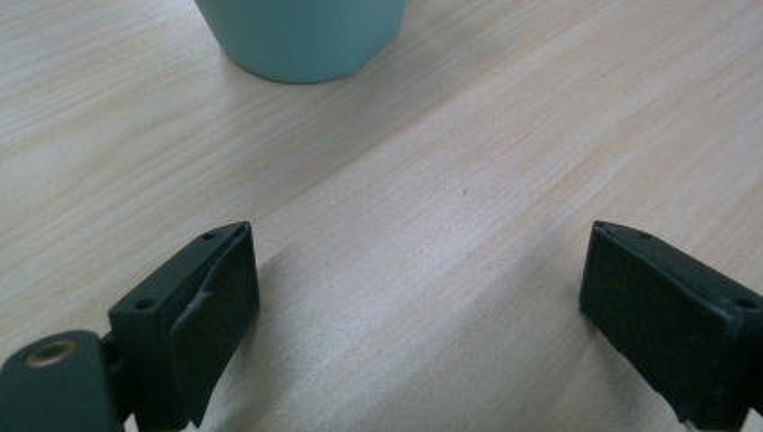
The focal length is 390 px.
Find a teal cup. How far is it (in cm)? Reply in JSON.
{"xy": [297, 40], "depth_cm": 12.6}
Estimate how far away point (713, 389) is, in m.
0.06
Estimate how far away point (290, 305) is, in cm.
10.5
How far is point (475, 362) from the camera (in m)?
0.10
